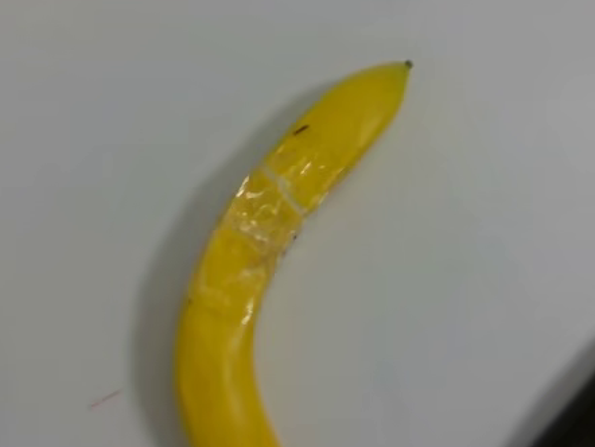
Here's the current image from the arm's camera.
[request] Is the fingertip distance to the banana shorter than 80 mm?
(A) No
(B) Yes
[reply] A
